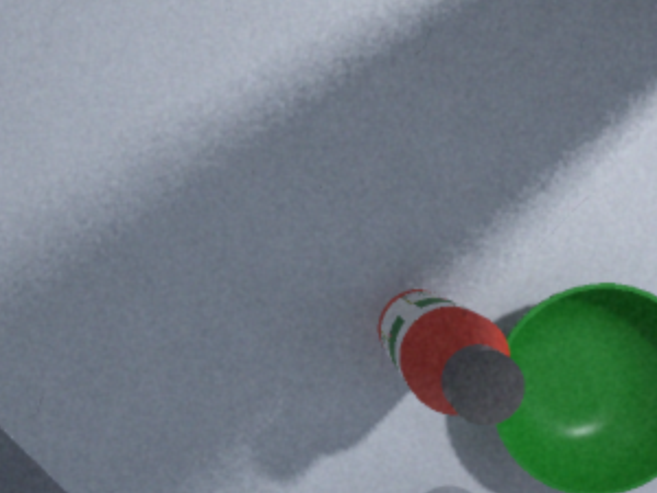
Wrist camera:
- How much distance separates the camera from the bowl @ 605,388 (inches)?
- About 15.1 inches.
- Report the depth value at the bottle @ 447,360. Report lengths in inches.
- It's 9.6 inches away.
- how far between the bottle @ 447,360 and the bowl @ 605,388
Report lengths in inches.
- I'd say 7.7 inches.
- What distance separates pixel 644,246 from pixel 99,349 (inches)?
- It's about 13.9 inches.
